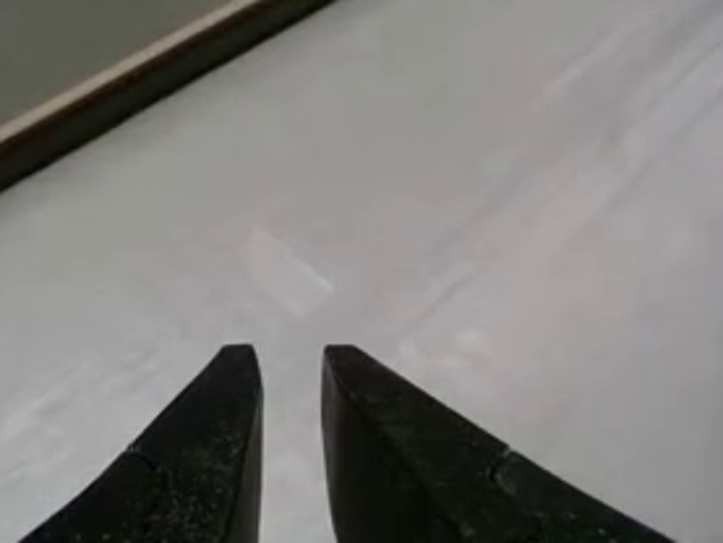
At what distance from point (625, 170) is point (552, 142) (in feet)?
0.159

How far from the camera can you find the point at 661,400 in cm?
48.5

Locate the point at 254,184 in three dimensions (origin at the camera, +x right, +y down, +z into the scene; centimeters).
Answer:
(-6.6, -5.3, 51.1)

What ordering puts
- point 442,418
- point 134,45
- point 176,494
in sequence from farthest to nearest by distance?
point 134,45, point 442,418, point 176,494

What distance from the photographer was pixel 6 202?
0.467m

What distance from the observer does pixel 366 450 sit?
0.087m

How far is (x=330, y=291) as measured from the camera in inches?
18.85

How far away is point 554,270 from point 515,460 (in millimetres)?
452

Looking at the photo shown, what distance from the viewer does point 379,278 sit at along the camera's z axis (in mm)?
492

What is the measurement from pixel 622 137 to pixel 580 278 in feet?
0.417

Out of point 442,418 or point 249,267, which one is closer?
point 442,418

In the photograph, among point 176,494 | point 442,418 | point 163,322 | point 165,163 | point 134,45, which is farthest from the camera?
point 134,45

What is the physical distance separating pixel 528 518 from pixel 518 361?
1.375ft

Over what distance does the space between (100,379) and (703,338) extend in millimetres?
336

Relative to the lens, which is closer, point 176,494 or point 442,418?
point 176,494

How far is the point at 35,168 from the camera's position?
0.481 m

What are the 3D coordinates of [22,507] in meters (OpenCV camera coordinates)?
(-0.158, 0.111, 0.378)

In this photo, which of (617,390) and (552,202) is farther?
(552,202)

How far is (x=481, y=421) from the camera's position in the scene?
454 mm

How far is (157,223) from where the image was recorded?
1.578 feet

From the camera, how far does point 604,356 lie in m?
0.493

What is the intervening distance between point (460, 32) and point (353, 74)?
9.7 cm

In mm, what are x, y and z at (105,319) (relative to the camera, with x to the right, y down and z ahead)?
(-137, 26, 440)
